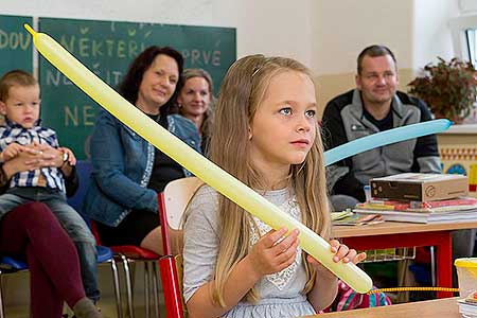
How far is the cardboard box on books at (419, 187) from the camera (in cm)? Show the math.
Edge pixels: (370, 187), (469, 187)
Actual size ≈ 31.7 cm
Size in pixels = 469 - 370 = 99 px
Focal length ≈ 890 px
Distance = focal length * actual size / size in pixels = 890 * 31.7 / 99 = 285.0 cm
